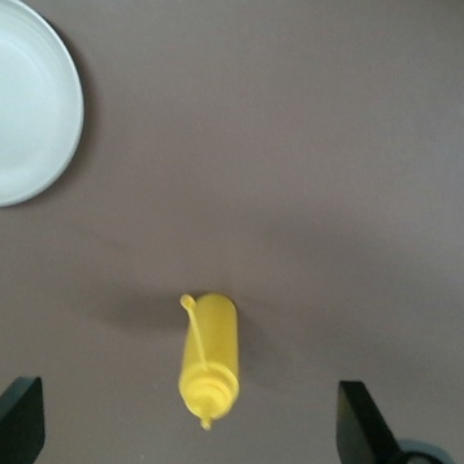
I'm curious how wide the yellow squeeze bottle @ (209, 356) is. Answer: I'd put it at 4.7 centimeters.
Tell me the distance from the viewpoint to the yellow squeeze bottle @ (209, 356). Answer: Roughly 41.2 centimeters.
